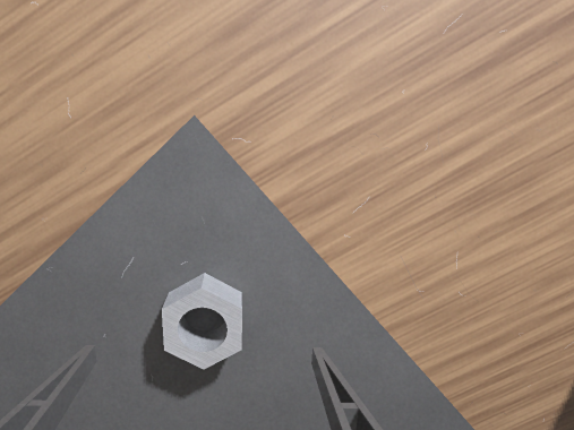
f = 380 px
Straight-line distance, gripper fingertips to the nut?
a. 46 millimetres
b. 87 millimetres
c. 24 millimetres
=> b
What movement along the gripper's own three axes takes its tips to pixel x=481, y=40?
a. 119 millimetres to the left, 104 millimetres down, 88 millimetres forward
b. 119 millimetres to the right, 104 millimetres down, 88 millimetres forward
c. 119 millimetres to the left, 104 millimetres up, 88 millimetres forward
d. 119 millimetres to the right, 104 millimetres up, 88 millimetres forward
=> d
